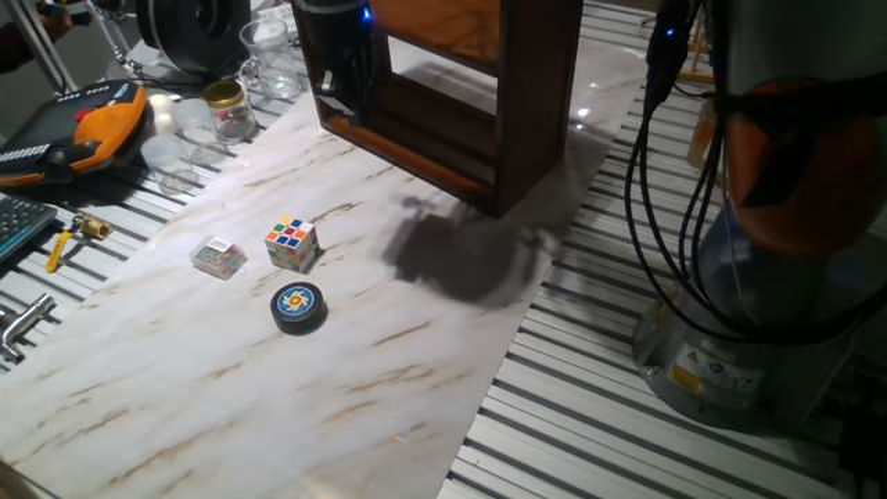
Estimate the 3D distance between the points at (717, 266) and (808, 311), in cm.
9.7
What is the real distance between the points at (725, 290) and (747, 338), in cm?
5.7
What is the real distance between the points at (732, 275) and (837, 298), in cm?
11.4
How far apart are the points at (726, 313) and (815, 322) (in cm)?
8.9
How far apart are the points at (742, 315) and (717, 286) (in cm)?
3.8
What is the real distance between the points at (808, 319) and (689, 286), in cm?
11.9
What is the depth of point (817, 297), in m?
0.65
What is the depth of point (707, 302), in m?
0.68
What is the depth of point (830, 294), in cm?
65.7
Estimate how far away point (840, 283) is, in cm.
66.4
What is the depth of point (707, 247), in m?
0.69
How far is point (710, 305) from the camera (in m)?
0.68
